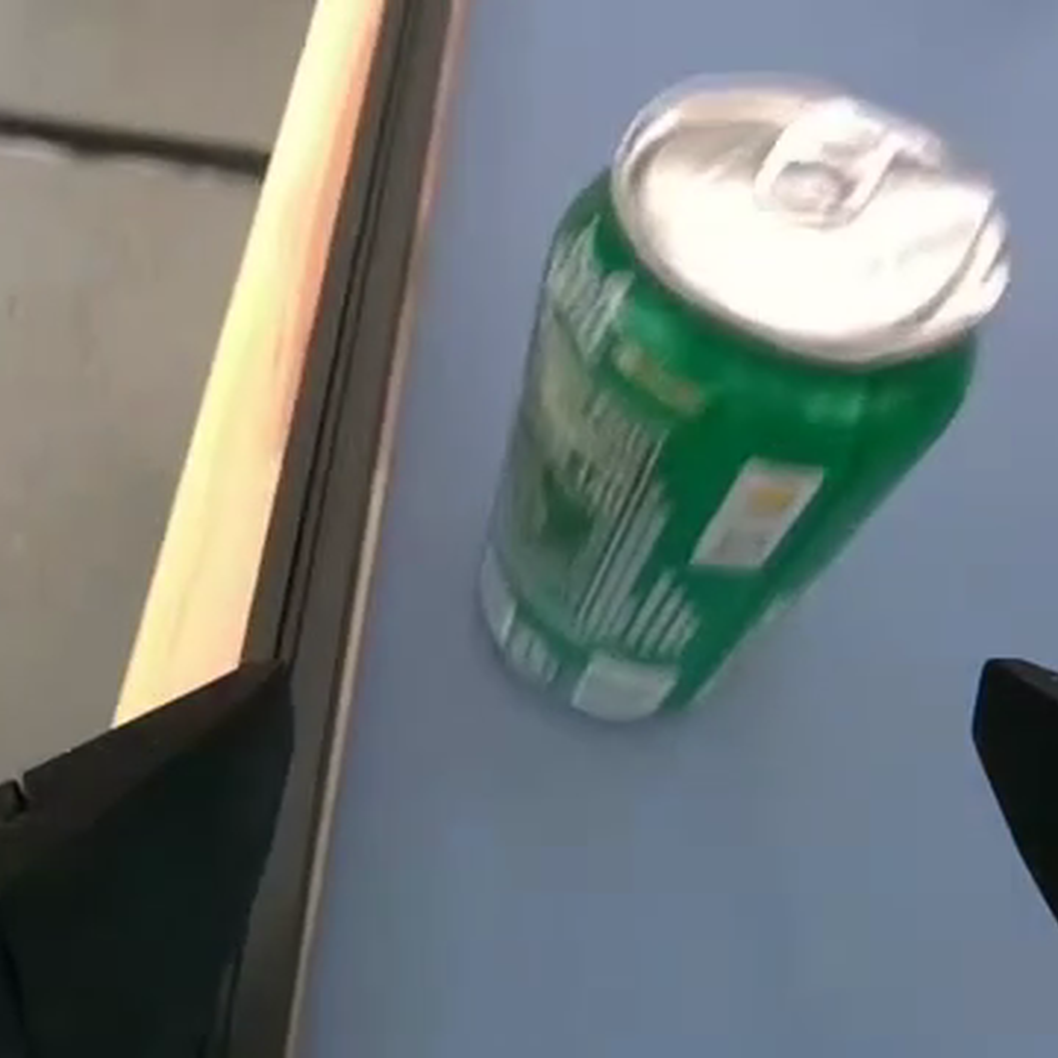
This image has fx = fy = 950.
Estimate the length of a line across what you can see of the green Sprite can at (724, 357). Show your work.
Real size ≈ 13.2 cm
Edges: (501, 643), (907, 125)
Size in pixels = √((907 − 501)² + (643 − 125)²) = 658 px
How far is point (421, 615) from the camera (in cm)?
22.9
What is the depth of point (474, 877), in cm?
20.5
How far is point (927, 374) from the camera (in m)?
0.138
